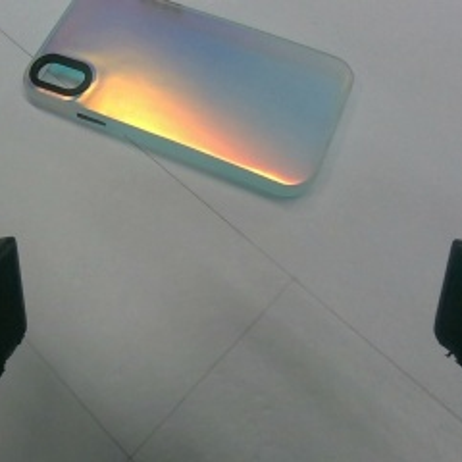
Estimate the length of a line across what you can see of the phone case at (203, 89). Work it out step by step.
Physical size ≈ 14.6 cm
Endpoints: (50, 34), (332, 136)
Size in the image = √((332 - 50)² + (136 - 34)²) = 300 px
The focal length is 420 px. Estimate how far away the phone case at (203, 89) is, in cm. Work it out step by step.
Distance = focal length × physical size / size in the image = 420 × 14.6 / 300 = 20.4 cm
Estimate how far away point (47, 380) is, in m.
0.163
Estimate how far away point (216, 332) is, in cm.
16.6
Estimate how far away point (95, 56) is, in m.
0.202
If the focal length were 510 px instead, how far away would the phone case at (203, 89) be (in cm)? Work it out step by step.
Distance = focal length × physical size / size in the image = 510 × 14.6 / 300 = 24.8 cm
